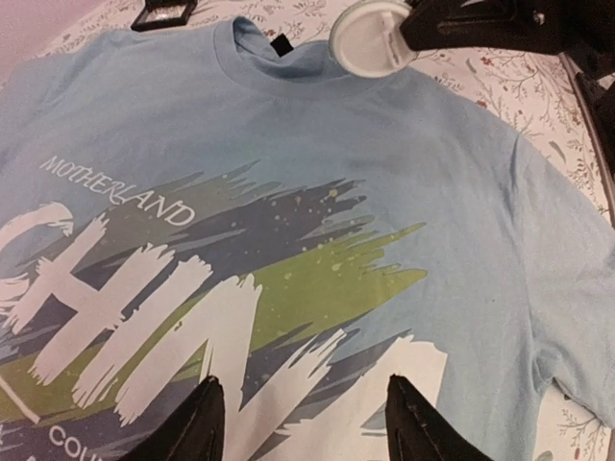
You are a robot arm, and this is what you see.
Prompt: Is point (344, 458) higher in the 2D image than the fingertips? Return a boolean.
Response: False.

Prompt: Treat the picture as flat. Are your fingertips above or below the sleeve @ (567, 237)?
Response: In the picture, the fingertips are below the sleeve @ (567, 237).

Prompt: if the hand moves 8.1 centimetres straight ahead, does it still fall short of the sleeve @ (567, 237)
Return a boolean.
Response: True

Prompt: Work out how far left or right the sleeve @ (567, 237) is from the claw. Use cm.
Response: Seen from the wrist camera, the sleeve @ (567, 237) is offset from the fingertips by 20.3 centimetres to the right.

